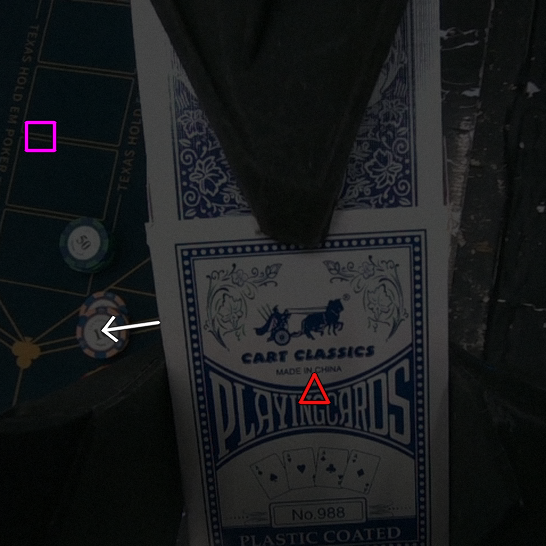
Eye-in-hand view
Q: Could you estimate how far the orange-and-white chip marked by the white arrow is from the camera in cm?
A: 34.2 cm
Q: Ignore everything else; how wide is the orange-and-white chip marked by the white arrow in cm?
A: 4.3 cm
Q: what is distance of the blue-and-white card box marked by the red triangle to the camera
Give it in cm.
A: 10.0 cm
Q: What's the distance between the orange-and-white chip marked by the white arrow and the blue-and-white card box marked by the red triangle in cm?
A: 29.3 cm
